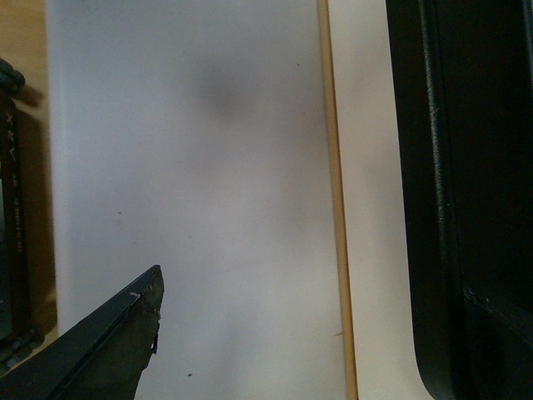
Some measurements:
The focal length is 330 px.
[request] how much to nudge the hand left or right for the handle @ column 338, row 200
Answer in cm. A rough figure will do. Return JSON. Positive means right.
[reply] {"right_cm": 5}
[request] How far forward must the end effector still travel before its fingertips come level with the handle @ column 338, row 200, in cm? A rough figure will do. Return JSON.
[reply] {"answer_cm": 14}
